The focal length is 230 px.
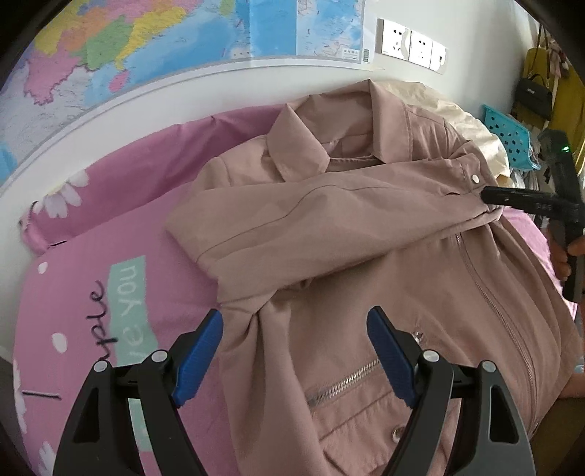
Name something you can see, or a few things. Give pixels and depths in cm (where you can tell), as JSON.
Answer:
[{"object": "zippered pocket", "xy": [340, 384], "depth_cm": 12.7}, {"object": "turquoise basket", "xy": [508, 131]}, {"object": "pink bedspread", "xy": [91, 277]}, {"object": "colourful wall map", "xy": [147, 48]}]

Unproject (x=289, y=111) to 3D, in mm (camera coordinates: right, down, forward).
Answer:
(-6, -187, 261)

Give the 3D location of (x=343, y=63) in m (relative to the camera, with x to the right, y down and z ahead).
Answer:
(0.089, -0.335, 0.293)

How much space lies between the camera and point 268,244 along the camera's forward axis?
0.160 meters

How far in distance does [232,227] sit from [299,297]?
0.079 metres

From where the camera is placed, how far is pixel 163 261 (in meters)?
0.209

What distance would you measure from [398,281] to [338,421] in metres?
0.118

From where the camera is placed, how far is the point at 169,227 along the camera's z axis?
21.9cm

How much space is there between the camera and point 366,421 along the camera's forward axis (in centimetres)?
11.2

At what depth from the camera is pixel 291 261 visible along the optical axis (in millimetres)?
153

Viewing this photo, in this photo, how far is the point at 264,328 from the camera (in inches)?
5.43

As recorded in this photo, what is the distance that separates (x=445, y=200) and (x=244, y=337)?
9.97 inches

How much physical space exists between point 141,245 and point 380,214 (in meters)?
0.256

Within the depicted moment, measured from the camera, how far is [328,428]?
10.9 cm

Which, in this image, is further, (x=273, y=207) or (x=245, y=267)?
(x=273, y=207)

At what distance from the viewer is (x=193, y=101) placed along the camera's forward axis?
0.866 feet

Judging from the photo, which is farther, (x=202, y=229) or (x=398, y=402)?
(x=202, y=229)

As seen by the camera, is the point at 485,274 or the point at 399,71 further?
the point at 399,71
